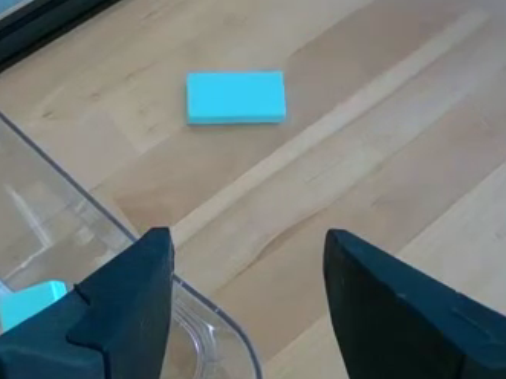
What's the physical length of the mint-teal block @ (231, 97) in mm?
62 mm.
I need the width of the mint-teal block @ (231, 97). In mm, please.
33 mm.
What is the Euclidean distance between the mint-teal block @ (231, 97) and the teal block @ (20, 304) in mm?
172 mm.
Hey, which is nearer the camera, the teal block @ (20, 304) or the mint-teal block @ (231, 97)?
The teal block.
